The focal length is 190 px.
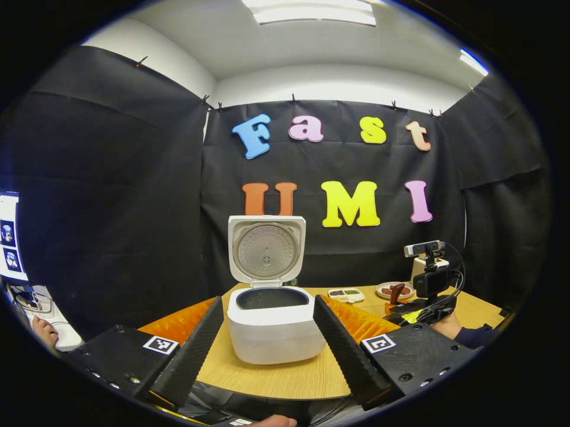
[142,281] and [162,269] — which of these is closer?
[142,281]

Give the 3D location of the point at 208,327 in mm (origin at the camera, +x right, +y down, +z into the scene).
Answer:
(-49, 86, 96)

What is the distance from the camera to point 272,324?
27.2cm

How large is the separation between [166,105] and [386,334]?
1.163 meters

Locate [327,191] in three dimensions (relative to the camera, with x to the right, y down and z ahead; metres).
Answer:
(0.234, -0.138, 1.015)

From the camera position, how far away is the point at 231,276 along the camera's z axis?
3.234 ft

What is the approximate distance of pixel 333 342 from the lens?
8.9cm

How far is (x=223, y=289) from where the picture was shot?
3.212ft

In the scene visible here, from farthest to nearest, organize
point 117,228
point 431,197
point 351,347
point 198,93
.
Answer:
point 198,93 > point 431,197 > point 117,228 > point 351,347

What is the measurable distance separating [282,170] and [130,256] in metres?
0.921

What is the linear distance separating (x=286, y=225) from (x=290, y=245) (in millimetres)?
72

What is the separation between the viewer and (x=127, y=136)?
52.8cm

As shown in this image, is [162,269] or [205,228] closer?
[162,269]

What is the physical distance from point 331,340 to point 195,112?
1283 millimetres

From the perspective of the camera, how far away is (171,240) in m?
0.799

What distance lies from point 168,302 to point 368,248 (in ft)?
3.582

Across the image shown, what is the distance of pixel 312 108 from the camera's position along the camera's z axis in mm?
1075

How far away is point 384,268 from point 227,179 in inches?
41.58

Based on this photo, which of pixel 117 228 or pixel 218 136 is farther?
pixel 218 136

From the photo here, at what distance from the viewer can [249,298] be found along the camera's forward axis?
1.584ft

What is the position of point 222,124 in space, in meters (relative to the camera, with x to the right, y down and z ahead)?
(-0.400, -0.663, 1.066)

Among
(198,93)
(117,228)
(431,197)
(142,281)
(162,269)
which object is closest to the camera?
(117,228)

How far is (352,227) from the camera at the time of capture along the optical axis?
38.40 inches
